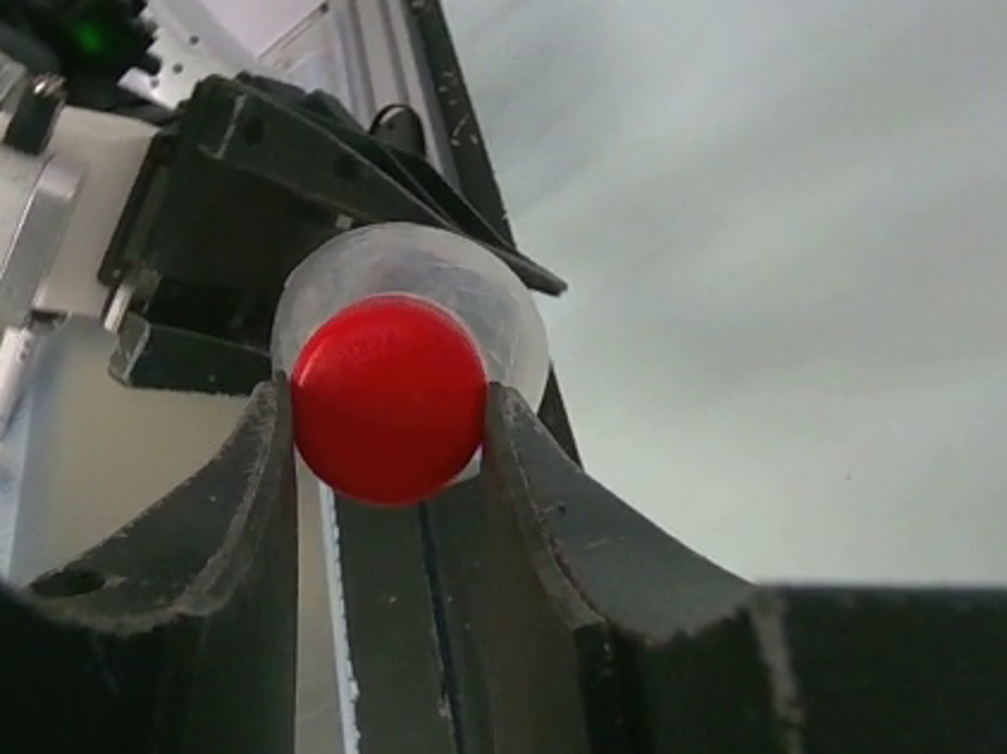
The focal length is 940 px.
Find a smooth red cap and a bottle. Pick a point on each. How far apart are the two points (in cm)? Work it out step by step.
Smooth red cap: pixel (387, 382), depth ≈ 13.9 cm
Bottle: pixel (404, 318), depth ≈ 14.0 cm
Offset across the image ≈ 1.0 cm
Depth offset = 14.0 − 13.9 = 0.1 cm
Distance = √(offset across the image² + depth offset²) = √(1.0² + 0.1²) = 1.0 cm
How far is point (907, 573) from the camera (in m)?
0.34
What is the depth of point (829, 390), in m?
0.40
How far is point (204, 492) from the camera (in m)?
0.10
